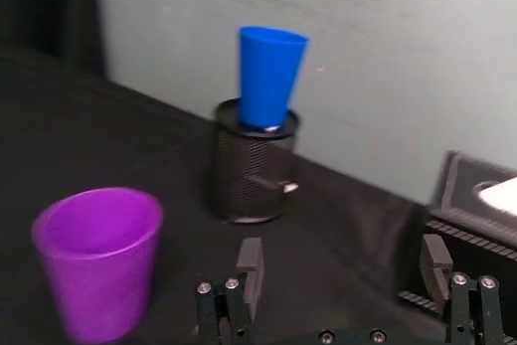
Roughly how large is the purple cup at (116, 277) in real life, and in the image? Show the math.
Real size ≈ 9.3 cm
Endpoints: (85, 192), (134, 326)
Size in pixels = √((134 − 85)² + (326 − 192)²) = 143 px
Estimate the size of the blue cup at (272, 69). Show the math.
Real size ≈ 9.4 cm
Endpoints: (272, 126), (273, 28)
Size in pixels = √((273 − 272)² + (126 − 28)²) = 98 px
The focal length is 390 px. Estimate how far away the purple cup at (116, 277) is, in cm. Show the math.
Distance = focal length × real size / size in pixels = 390 × 9.3 / 143 = 25.4 cm
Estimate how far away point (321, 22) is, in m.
0.74
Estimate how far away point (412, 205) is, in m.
0.46
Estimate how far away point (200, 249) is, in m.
0.34
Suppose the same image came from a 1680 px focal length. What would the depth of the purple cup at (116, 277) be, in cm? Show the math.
Distance = focal length × real size / size in pixels = 1680 × 9.3 / 143 = 109.3 cm
